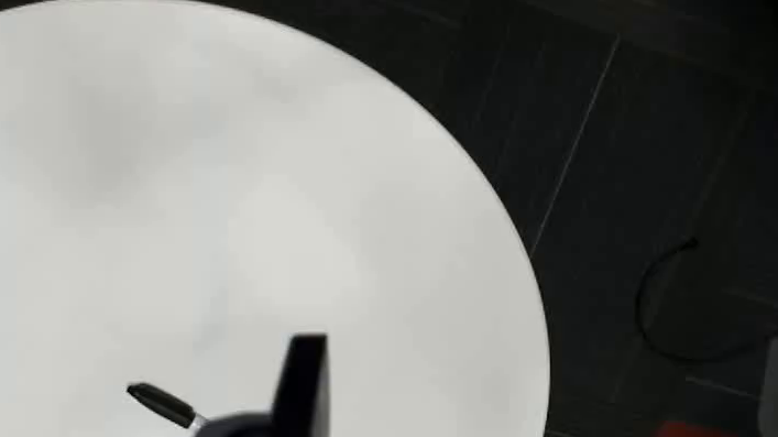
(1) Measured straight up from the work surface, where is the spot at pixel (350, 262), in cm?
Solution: 0.0cm
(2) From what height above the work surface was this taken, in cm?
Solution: 56.5cm
